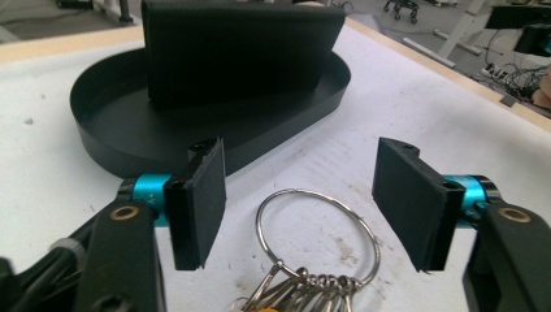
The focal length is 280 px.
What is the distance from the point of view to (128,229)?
6.5 cm

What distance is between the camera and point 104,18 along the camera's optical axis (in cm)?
165.9

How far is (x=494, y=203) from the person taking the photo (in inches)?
2.74

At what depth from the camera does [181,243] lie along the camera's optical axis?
76 mm

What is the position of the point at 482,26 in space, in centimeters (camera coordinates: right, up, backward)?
(182.4, 112.2, -244.3)

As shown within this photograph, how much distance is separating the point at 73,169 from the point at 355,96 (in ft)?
0.997

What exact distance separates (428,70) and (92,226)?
536 mm

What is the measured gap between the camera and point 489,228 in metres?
0.063

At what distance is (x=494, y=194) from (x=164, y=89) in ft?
0.776

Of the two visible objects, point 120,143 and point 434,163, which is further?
point 434,163

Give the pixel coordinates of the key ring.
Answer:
(315, 234)

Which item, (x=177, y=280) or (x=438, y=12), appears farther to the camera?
(x=438, y=12)

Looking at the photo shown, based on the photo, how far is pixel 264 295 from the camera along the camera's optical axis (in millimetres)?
148

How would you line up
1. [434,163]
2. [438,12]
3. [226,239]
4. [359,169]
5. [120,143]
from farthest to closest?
1. [438,12]
2. [434,163]
3. [359,169]
4. [120,143]
5. [226,239]

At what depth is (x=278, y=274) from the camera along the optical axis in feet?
0.575

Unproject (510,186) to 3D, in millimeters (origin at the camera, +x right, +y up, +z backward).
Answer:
(250, -34, -296)

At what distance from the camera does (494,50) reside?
9.535 feet
